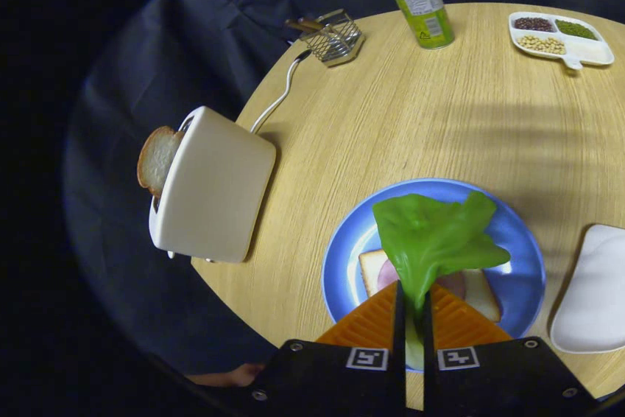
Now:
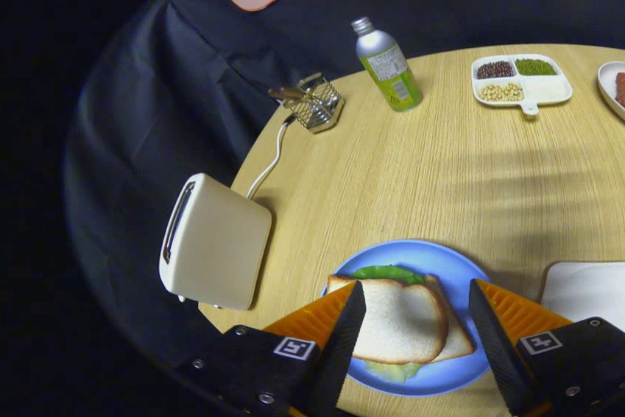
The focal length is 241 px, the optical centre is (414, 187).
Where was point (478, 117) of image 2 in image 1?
[516, 63]
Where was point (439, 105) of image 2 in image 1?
[472, 47]
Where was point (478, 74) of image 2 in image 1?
[516, 24]
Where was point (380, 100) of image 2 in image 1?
[407, 37]
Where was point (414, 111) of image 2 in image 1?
[445, 49]
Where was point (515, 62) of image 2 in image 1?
[555, 21]
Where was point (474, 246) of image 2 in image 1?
[509, 192]
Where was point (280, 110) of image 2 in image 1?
[294, 47]
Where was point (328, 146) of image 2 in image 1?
[345, 78]
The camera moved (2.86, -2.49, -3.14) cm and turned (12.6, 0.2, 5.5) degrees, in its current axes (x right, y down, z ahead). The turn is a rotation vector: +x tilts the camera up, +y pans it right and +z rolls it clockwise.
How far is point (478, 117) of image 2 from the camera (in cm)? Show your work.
In image 1: (516, 63)
Lens distortion: too large to triangulate
Estimated depth ≈ 33.5 cm
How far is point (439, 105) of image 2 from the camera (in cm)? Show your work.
In image 1: (472, 47)
Lens distortion: too large to triangulate
Estimated depth ≈ 38.2 cm
